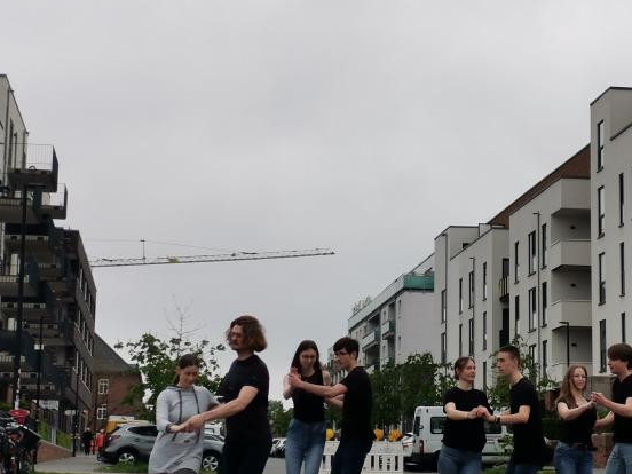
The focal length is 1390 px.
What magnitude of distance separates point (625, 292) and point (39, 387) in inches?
968

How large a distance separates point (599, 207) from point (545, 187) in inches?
504

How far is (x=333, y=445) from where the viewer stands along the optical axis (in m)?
28.0

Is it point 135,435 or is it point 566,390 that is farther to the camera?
point 135,435

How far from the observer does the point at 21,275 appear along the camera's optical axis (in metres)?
52.5

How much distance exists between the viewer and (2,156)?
59.7m

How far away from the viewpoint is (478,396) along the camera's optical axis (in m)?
11.4

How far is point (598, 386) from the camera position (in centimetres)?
6130

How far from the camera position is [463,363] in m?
11.5

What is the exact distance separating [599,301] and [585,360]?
504 cm

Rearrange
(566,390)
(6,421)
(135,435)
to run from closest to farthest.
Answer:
(566,390), (6,421), (135,435)

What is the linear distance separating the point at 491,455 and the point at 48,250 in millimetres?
29234

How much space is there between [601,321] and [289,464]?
50862mm

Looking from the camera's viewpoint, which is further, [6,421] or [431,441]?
[431,441]

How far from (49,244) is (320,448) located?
56.8m

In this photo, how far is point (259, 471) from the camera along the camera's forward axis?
34.8 ft

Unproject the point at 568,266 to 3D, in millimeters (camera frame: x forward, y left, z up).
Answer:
(65611, -12011, -1390)

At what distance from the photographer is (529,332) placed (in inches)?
2804

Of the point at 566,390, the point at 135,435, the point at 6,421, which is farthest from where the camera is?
the point at 135,435

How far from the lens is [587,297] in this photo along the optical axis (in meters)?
67.5

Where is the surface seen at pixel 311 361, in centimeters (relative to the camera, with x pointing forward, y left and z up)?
(1201, 3, -107)

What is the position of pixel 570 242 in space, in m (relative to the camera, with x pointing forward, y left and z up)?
(65.06, -12.02, -0.24)
